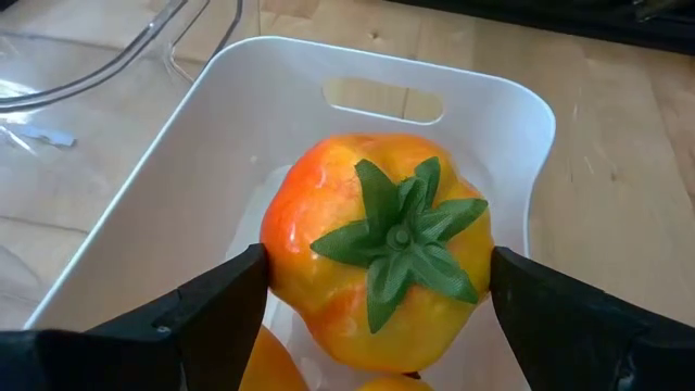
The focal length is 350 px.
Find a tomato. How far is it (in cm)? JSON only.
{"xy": [377, 238], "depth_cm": 9.2}
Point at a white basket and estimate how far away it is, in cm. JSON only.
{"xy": [254, 114], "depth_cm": 16.6}
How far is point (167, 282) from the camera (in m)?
0.13
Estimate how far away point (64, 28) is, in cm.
27.9
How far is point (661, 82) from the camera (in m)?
0.28
